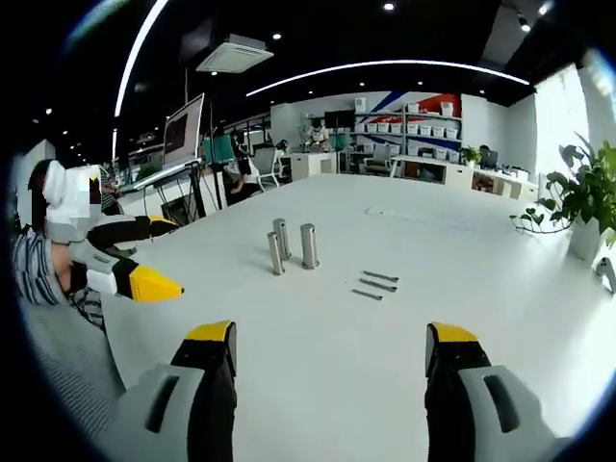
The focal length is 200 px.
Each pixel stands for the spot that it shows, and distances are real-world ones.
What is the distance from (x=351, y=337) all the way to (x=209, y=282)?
19.7 cm

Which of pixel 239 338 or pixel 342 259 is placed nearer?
pixel 239 338

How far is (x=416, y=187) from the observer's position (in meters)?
0.698

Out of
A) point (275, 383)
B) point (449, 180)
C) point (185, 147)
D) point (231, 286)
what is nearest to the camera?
point (275, 383)

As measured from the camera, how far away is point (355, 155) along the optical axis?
4.322 metres

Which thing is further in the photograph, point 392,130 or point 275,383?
point 392,130

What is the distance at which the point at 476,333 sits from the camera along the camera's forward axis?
0.500ft

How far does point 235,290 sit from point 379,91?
5.157 metres

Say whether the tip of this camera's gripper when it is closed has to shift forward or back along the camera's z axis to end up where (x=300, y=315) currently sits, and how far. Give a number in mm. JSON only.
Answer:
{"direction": "forward", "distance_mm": 77}

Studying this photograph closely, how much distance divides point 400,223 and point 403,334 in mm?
275

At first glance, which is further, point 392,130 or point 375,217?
point 392,130

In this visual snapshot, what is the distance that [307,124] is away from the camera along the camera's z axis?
453.5 cm

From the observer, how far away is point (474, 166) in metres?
2.247

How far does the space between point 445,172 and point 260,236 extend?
2.693 metres

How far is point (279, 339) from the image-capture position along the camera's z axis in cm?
17.4

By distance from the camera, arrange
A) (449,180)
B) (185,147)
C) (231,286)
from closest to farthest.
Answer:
(231,286), (185,147), (449,180)

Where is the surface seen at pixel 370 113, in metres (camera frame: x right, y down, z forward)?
(1.160, -2.866, 4.037)

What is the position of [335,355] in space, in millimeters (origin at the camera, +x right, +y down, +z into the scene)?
(13, 105, 158)

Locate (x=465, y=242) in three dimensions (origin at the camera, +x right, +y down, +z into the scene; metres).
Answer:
(0.283, 0.011, 0.327)

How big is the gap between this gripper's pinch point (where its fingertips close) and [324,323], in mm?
71

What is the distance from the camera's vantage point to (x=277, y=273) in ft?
0.871

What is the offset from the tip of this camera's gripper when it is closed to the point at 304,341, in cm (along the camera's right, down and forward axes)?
(-1.8, 3.6, 4.8)

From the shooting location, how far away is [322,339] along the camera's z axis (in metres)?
0.175

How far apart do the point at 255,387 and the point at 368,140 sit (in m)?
4.970

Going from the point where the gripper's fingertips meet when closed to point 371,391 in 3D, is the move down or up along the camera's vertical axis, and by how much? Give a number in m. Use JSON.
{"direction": "down", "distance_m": 0.060}

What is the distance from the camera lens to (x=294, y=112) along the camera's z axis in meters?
4.719

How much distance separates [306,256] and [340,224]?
145 millimetres
